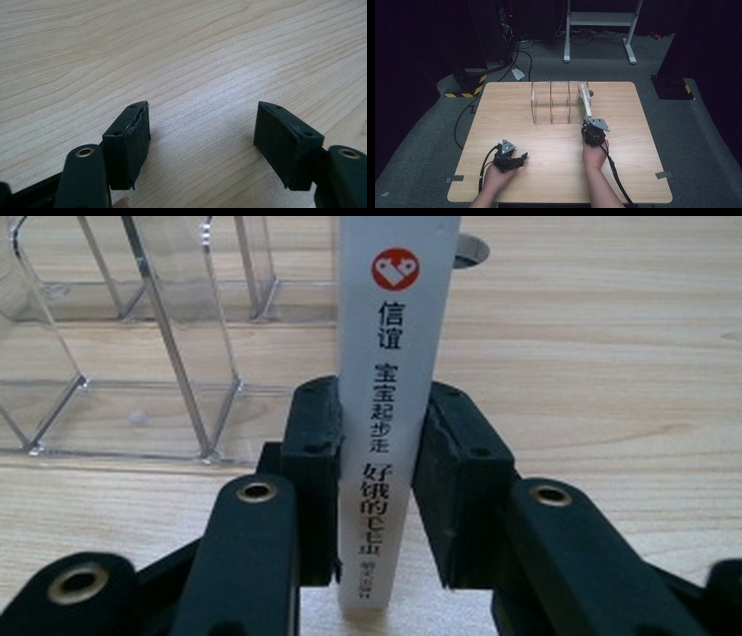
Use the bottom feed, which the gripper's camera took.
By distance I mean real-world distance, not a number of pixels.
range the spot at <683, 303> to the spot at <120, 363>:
304 mm
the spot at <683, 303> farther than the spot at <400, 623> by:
114 mm
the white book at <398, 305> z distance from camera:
71 mm
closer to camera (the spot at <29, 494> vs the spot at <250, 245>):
the spot at <29, 494>
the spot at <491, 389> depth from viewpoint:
225 mm
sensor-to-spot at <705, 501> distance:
184 mm
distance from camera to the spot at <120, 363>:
243 mm
